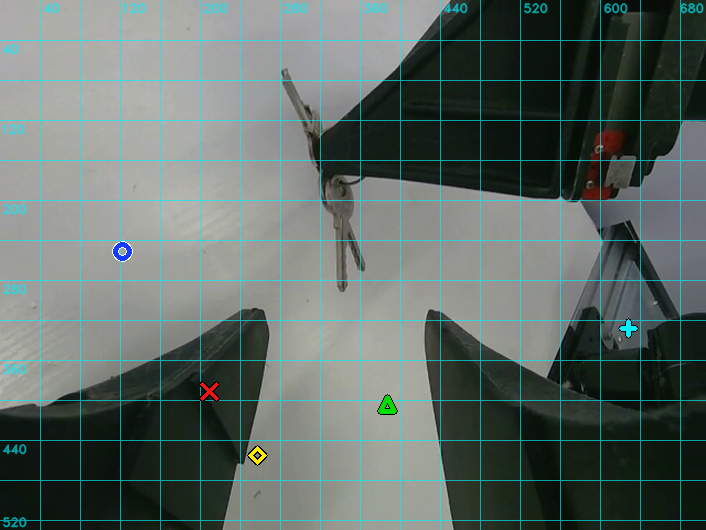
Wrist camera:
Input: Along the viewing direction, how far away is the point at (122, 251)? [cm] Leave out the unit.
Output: 20.4
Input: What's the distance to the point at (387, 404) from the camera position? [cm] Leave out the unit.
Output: 27.5
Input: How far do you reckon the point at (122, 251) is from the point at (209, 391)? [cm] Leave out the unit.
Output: 14.1
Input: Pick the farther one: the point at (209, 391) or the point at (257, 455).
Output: point at (257, 455)
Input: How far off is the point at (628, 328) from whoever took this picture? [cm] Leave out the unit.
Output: 54.7
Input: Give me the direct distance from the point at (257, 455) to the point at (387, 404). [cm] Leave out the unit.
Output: 9.2
